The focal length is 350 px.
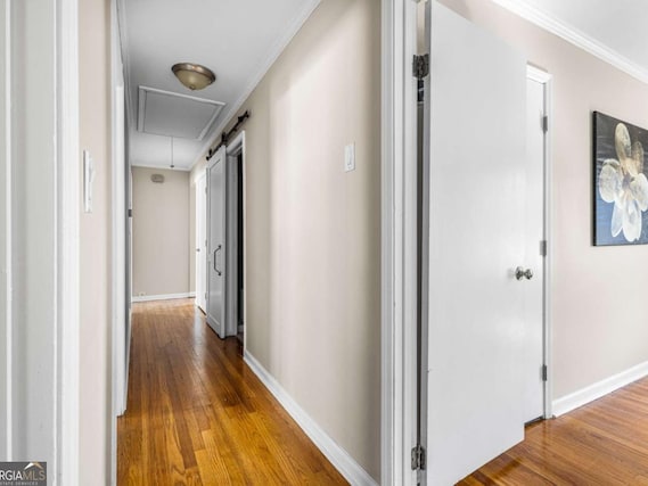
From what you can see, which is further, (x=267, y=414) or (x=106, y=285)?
(x=267, y=414)

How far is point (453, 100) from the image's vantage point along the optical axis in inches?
57.9

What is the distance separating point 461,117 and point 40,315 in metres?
1.55

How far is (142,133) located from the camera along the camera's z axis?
4507 millimetres

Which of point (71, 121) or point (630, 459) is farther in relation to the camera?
point (630, 459)

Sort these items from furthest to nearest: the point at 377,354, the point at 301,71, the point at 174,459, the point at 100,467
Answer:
the point at 301,71 > the point at 174,459 > the point at 377,354 > the point at 100,467

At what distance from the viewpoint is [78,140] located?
0.63 meters

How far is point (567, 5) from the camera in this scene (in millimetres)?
1939

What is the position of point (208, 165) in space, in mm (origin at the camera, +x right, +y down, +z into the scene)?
(-1465, -992, 4512)

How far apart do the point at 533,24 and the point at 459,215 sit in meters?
1.45

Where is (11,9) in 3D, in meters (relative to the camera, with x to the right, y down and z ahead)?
(-0.41, -0.31, 0.48)

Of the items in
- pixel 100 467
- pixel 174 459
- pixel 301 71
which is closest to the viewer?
pixel 100 467

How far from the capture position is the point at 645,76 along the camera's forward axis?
8.83 ft

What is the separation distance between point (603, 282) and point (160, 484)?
2.97 m

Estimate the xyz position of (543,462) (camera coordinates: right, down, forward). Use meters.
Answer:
(1.12, 1.12, 1.72)

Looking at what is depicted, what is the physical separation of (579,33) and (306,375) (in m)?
2.78

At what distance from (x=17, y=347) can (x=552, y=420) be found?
8.61 feet

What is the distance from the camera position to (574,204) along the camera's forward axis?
87.4 inches

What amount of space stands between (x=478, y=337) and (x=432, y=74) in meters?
1.18

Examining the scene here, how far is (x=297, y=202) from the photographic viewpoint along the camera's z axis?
220 centimetres

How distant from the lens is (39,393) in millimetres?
502

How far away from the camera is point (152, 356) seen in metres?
3.40
